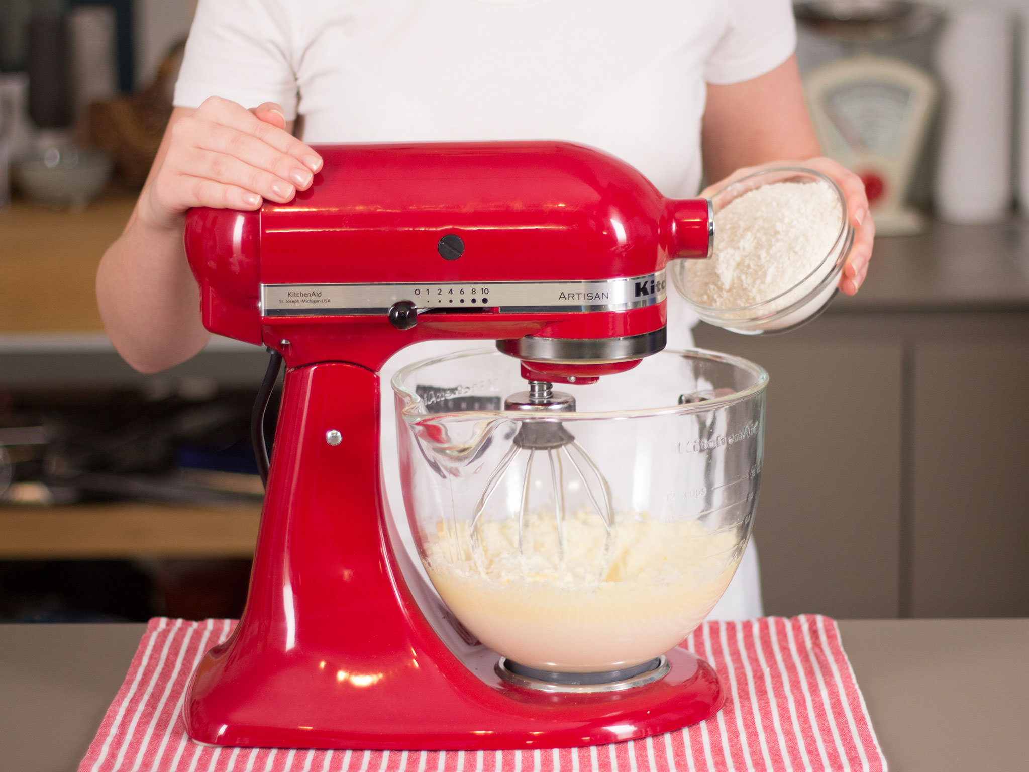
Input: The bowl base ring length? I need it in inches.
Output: 3.9in
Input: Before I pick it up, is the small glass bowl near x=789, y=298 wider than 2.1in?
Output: yes
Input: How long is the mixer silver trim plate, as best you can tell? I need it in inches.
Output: 9.0in
